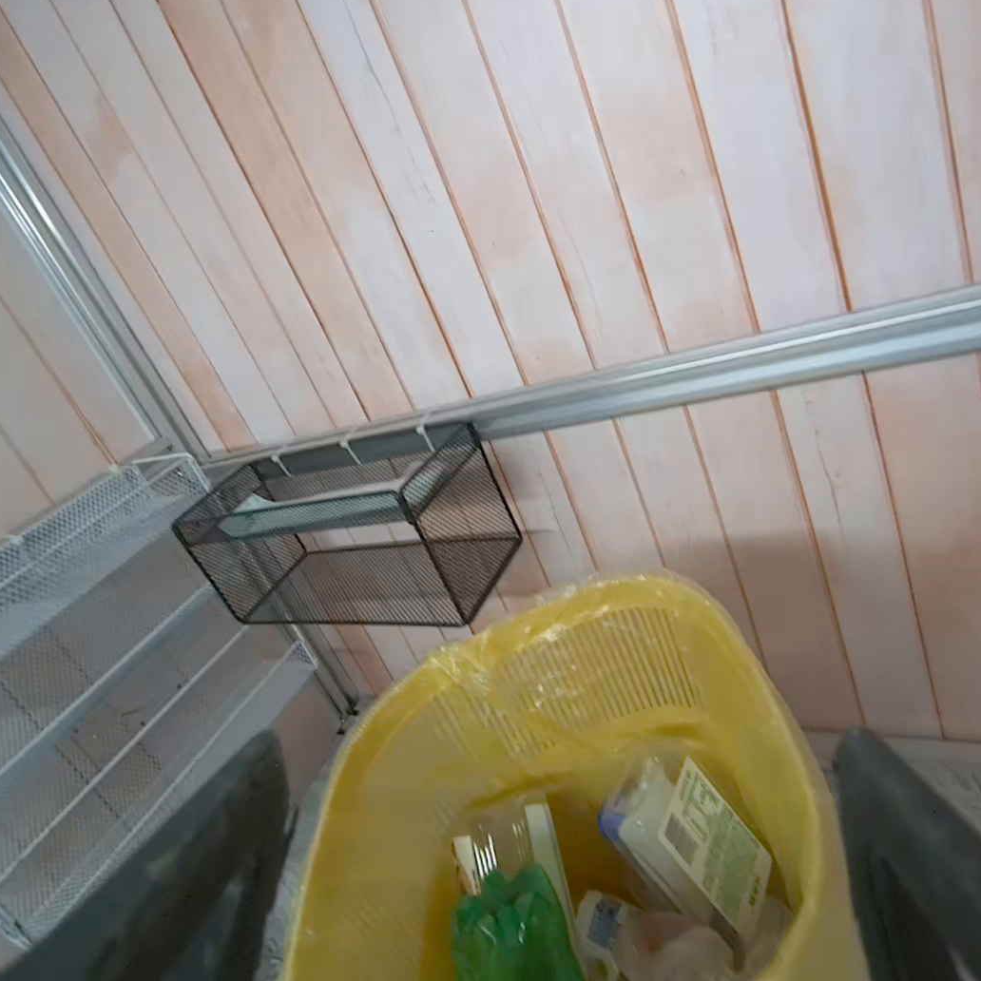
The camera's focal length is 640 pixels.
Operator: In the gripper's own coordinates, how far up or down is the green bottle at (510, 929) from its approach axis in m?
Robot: down: 0.308 m
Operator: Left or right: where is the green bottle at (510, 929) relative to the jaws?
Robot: left
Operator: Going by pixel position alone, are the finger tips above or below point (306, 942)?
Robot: above
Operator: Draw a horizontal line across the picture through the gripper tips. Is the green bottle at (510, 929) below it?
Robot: yes
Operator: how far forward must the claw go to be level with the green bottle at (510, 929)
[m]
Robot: about 0.130 m
